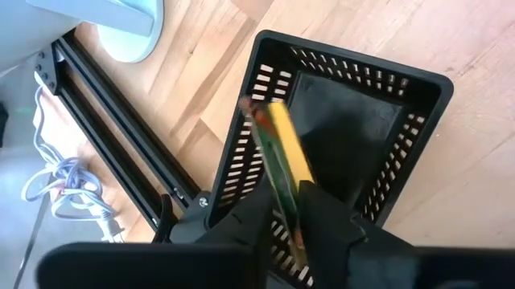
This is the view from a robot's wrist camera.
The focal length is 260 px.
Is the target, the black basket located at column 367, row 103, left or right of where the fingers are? right
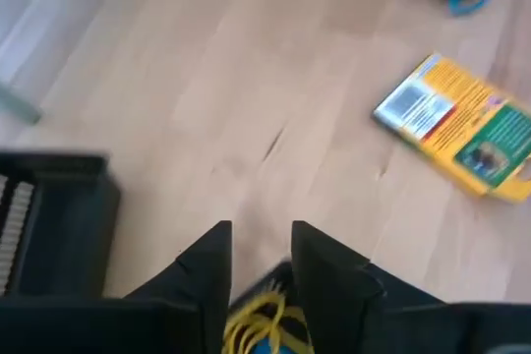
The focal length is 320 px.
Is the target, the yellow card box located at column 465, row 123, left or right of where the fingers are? right
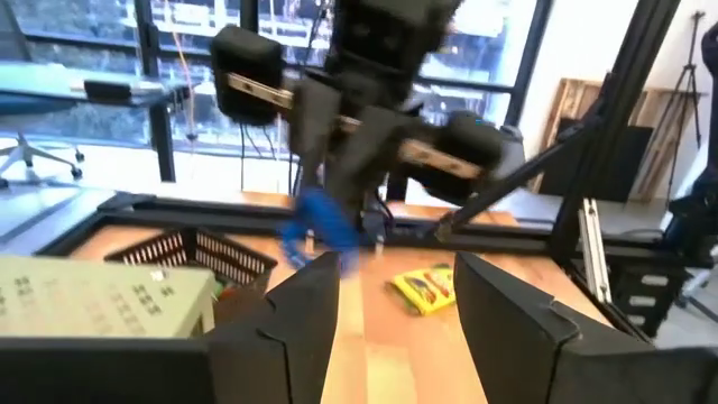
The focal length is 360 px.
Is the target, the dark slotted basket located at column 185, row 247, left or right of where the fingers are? left
